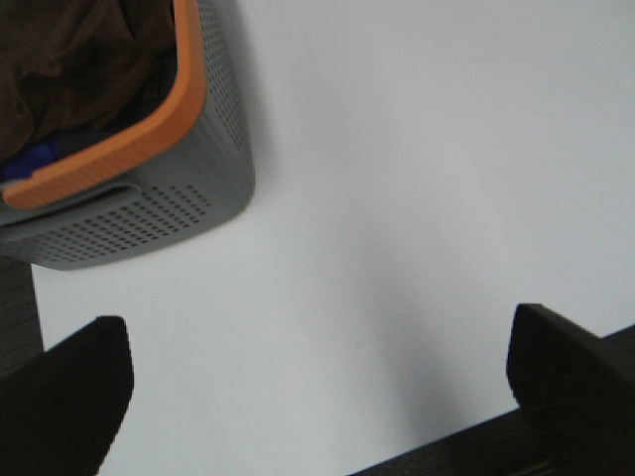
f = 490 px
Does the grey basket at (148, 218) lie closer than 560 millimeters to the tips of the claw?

yes

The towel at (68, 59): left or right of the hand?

left

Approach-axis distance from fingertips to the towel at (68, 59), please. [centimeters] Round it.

33 centimeters

